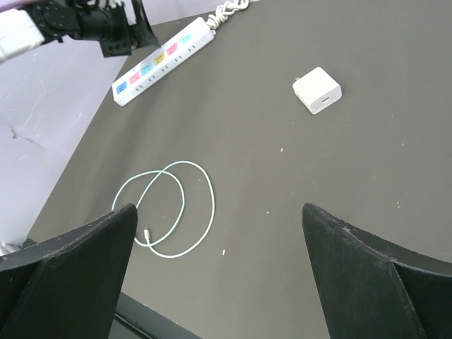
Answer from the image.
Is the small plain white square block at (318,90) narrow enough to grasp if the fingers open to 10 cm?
Yes.
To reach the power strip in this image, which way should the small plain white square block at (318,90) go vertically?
up
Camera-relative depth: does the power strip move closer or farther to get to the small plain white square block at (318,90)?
closer
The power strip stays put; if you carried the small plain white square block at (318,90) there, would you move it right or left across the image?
left
